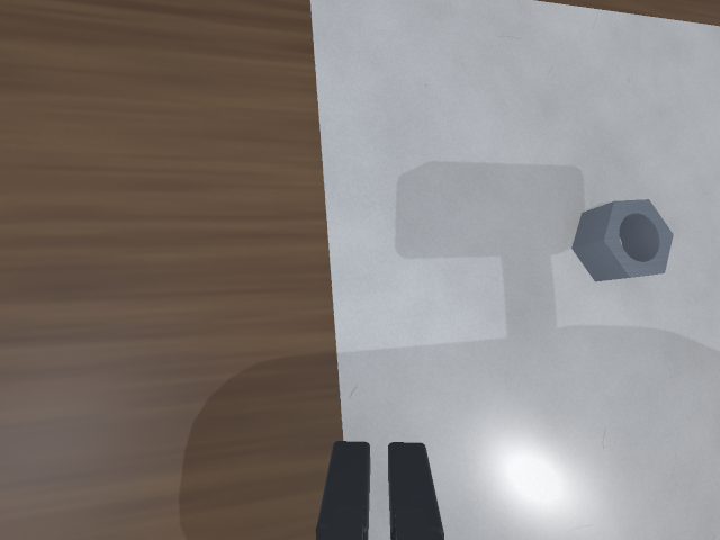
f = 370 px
Please report the distance between the lens and the spot at pixel (493, 218).
(A) 12.6 cm
(B) 3.0 cm
(C) 6.2 cm
(A) 12.6 cm
Compare the spot at pixel (457, 71) with the spot at pixel (12, 125): which one is closer to the camera?
(A) the spot at pixel (12, 125)
(B) the spot at pixel (457, 71)
(A) the spot at pixel (12, 125)
Depth of the nut at (635, 236) from the viewer?
(A) 13.2 cm
(B) 22.9 cm
(A) 13.2 cm
what is distance of the spot at pixel (264, 405) to the camera
(A) 10.2 cm
(B) 1.0 cm
(C) 2.1 cm
(D) 4.6 cm
(A) 10.2 cm
